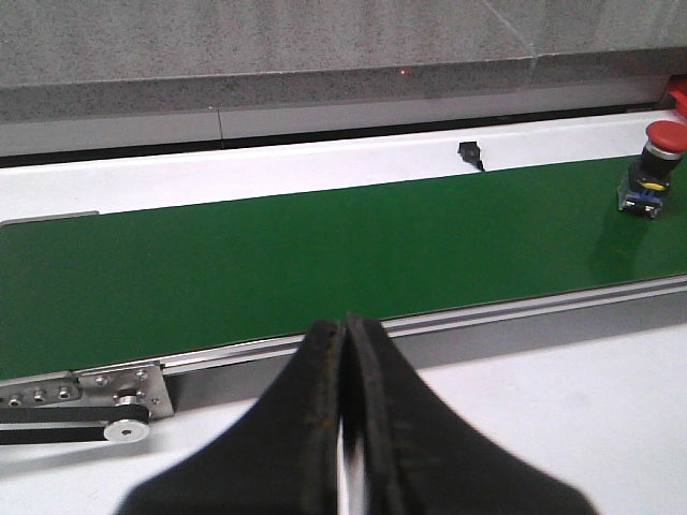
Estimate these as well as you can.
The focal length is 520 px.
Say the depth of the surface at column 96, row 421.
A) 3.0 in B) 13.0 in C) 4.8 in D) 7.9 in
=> B) 13.0 in
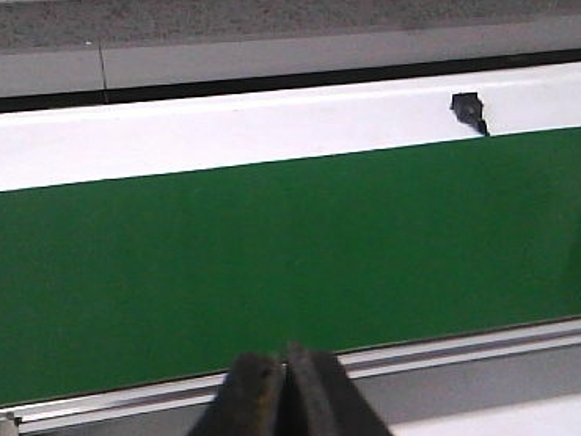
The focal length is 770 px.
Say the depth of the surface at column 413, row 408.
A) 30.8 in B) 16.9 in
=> B) 16.9 in
